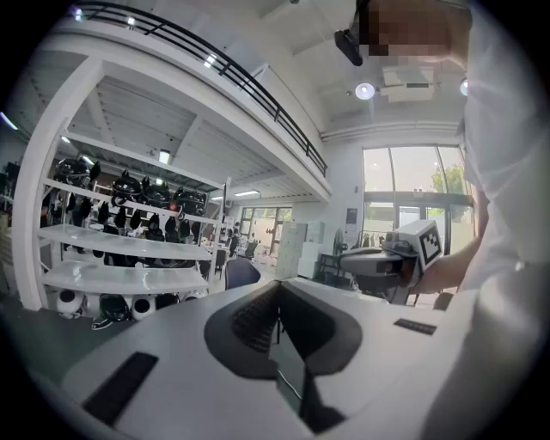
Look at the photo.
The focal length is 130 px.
Find the distance between the surface at (278, 229) and the camera.
a. 17.0 feet
b. 34.3 feet
=> a
Of the surface at (352, 123) and the surface at (195, 280), which one is farther from the camera?
a. the surface at (195, 280)
b. the surface at (352, 123)
=> b
does the surface at (184, 294) sit further than 8 feet away from the lens
a. Yes
b. No
=> b
what depth is the surface at (192, 183) at
a. 4.8 feet
b. 2.7 feet
=> a
Camera distance of the surface at (323, 170)?
a. 13.5 feet
b. 3.0 feet
c. 6.4 feet
=> a
Give me the depth of the surface at (394, 203).
a. 9.7 feet
b. 13.7 feet
c. 19.4 feet
d. 6.9 feet
=> a
